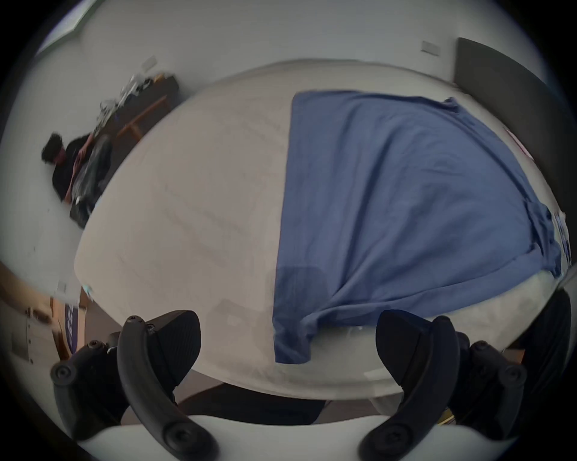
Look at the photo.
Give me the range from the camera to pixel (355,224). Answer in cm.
Pixel (355,224) sits 15.7 cm from the camera.

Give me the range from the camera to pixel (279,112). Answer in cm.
Pixel (279,112) sits 30.8 cm from the camera.

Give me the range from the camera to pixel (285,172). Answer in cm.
Pixel (285,172) sits 20.8 cm from the camera.

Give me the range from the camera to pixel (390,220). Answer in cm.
Pixel (390,220) sits 15.3 cm from the camera.

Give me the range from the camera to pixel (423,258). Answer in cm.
Pixel (423,258) sits 13.4 cm from the camera.

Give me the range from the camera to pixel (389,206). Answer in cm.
Pixel (389,206) sits 16.2 cm from the camera.

